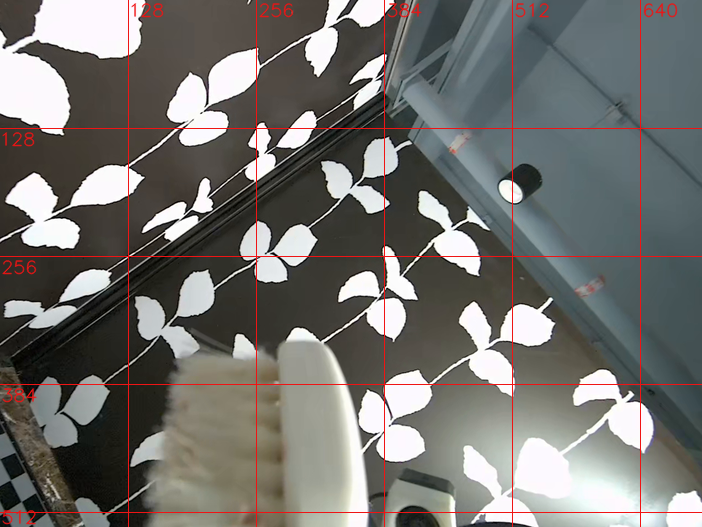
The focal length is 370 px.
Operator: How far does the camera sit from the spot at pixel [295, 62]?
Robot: 22.8 in
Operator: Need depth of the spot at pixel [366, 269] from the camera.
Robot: 31.4 in
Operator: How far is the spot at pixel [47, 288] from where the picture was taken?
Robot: 21.6 in
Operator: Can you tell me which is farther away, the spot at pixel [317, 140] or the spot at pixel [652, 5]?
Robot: The spot at pixel [652, 5]
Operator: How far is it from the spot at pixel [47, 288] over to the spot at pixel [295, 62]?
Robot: 21.3 in
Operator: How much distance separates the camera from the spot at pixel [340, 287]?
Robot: 30.7 in
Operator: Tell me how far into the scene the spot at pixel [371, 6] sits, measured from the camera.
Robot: 24.3 in
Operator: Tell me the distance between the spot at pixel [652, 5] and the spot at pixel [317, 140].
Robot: 74.8 in
